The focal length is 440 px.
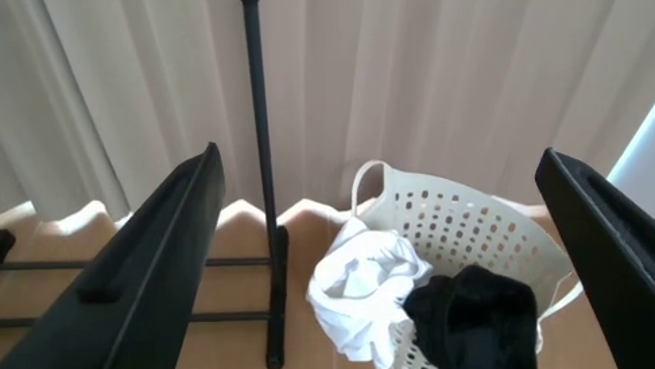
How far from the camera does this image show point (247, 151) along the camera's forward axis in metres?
1.202

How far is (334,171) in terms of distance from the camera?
124.5 centimetres

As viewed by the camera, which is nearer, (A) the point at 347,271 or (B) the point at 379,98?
(A) the point at 347,271

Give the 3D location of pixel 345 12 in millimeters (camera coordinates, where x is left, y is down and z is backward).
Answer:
(-39, -362, -924)

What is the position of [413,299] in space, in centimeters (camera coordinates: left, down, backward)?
(-15.3, 20.6, -77.6)

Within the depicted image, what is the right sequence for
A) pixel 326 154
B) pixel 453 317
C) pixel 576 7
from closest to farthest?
pixel 453 317 < pixel 576 7 < pixel 326 154

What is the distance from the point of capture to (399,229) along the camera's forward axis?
3.597 ft

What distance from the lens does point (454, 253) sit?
113.5 cm

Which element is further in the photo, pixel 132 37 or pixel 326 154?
pixel 326 154

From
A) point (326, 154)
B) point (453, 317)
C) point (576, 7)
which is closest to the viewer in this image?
point (453, 317)

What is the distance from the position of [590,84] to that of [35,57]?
1285 mm

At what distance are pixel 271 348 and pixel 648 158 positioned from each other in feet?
3.638

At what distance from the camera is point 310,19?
96.6 centimetres

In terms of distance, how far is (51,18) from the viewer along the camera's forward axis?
876 millimetres

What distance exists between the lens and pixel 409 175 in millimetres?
999

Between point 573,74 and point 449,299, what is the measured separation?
2.342 feet

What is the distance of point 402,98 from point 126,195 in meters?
0.788

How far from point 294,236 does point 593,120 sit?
35.50 inches

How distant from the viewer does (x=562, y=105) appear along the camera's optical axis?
1125mm

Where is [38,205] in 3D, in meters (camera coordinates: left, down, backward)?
(0.779, 0.057, -1.214)

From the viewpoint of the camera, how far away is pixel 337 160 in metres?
1.215

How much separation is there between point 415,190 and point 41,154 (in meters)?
0.940

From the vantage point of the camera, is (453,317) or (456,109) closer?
(453,317)
